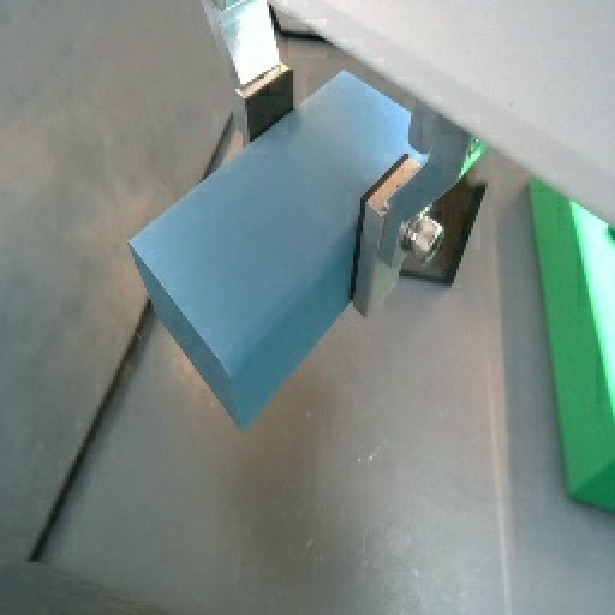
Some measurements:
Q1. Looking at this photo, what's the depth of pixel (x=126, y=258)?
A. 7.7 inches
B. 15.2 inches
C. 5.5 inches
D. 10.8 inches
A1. D.

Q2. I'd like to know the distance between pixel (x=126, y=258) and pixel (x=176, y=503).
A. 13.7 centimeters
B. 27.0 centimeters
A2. A.

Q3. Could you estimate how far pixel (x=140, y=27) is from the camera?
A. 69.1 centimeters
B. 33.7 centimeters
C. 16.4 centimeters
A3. B.

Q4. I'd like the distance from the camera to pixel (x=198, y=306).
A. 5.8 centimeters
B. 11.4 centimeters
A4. B.

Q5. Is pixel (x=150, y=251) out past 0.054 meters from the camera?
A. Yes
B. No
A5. A.

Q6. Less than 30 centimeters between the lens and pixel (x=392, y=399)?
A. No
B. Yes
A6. B.

